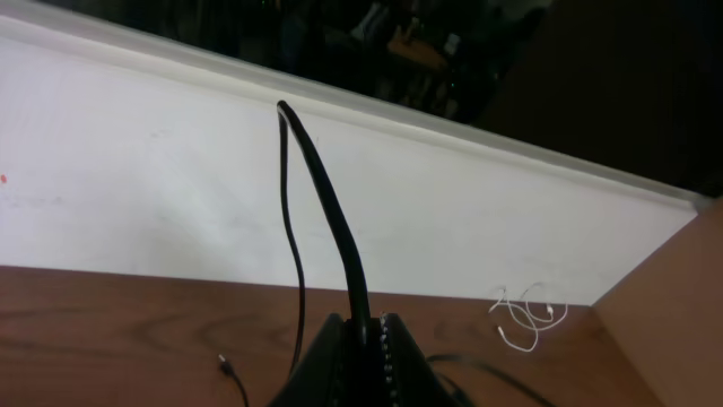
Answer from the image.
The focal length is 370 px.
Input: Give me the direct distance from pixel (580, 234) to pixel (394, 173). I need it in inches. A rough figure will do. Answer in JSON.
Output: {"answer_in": 19}
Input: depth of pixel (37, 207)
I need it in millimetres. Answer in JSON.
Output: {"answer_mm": 487}
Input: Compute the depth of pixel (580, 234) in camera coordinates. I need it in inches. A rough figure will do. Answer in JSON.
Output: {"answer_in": 31}
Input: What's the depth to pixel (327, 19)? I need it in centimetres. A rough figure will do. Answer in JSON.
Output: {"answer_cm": 171}
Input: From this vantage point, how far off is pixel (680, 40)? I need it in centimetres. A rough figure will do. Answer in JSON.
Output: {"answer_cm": 77}
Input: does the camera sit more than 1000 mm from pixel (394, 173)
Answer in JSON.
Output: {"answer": false}
